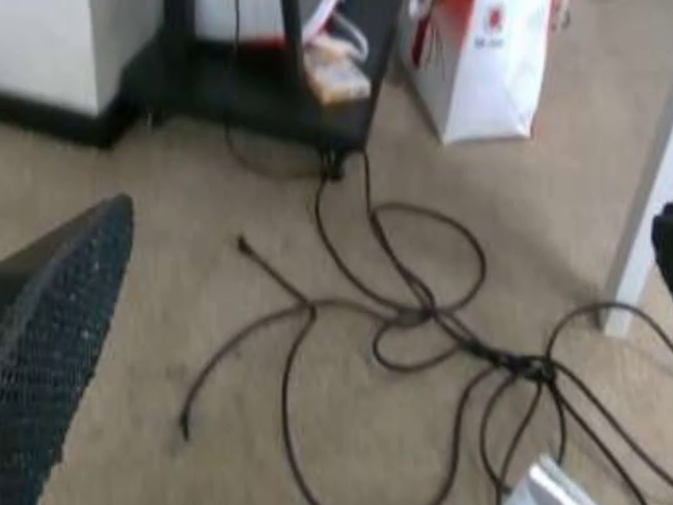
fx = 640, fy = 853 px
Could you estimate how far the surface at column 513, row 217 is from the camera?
42 inches.
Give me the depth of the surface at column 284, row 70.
44 inches.
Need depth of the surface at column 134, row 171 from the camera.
40 inches.
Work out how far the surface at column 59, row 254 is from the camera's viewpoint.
4 inches.
